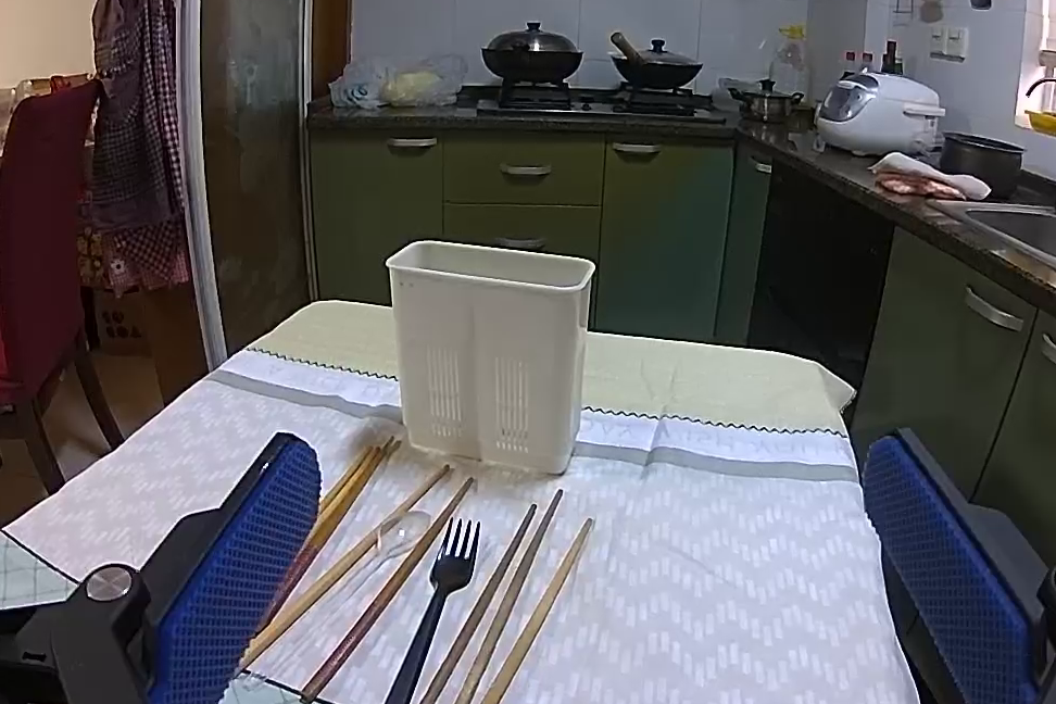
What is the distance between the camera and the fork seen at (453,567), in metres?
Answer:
0.389m.
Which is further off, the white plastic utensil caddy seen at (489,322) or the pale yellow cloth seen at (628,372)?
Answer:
The pale yellow cloth.
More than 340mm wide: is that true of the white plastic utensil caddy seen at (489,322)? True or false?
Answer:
False.
